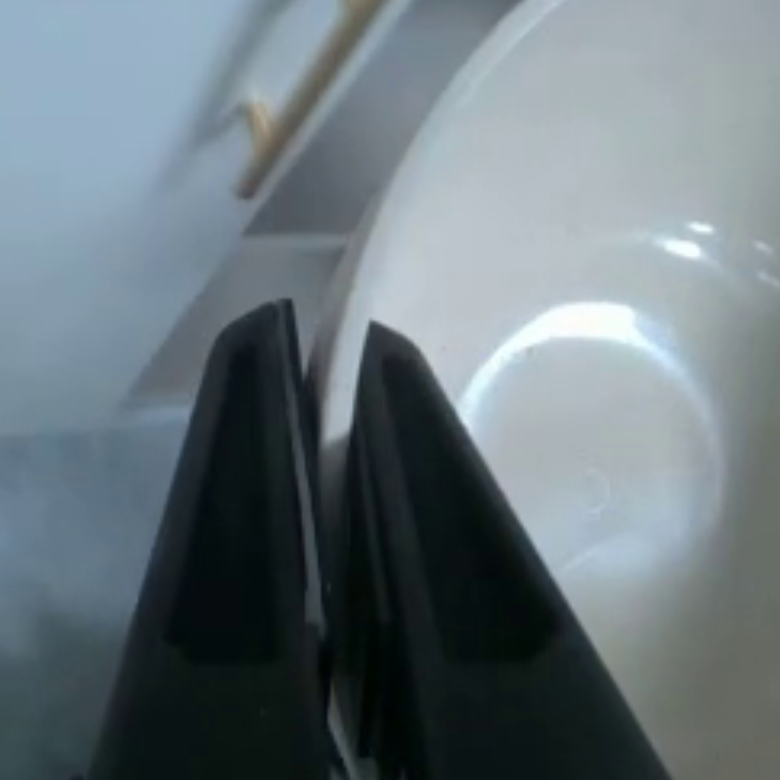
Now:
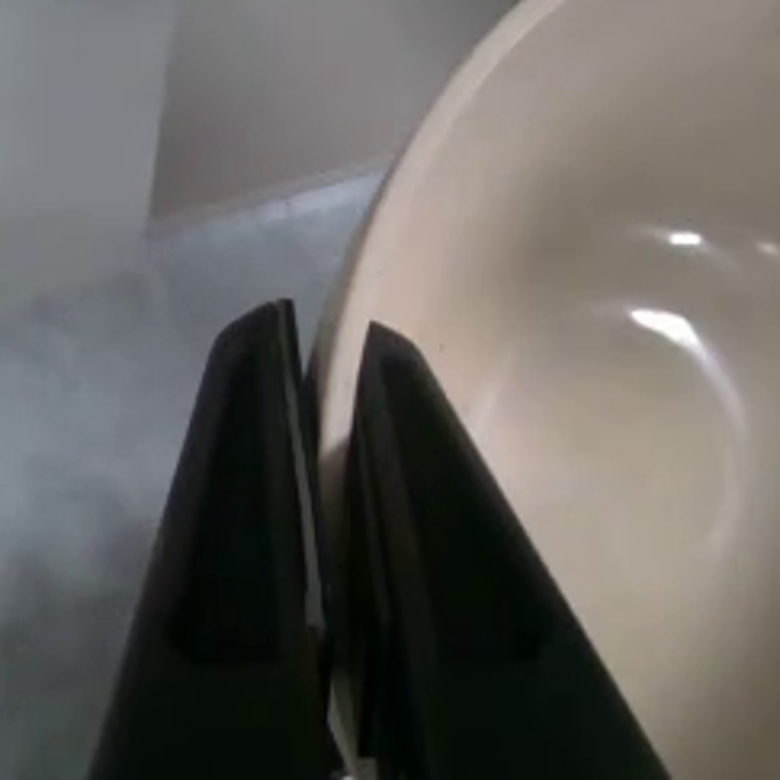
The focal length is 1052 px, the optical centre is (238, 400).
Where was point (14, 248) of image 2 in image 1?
[42, 395]
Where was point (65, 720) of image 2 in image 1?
out of view
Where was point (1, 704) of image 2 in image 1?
out of view
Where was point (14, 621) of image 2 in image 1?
out of view
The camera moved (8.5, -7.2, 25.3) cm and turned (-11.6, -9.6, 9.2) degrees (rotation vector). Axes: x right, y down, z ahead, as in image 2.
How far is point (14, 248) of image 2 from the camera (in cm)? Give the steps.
In image 1: (42, 395)
Lens distortion: small
With the camera's turn undone = (42, 395) rotated by (11.6, 9.6, -9.2) degrees = (203, 199)
Parallax in x = 203 − 14 = 189 px
Pixels from centre = 203 − 238 = -35 px
Depth = (focal length × move right − pixels from centre × move ahead) ÷ parallax = (1052 × 8.5 − (-35) × 25.3) ÷ 189 = (8942 − (-885.5)) ÷ 189 = 9827.5 ÷ 189 = 52.0 cm
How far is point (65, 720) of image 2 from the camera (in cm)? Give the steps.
In image 1: out of view, so can't triangulate
Depth by eye ≈ 66.7 cm
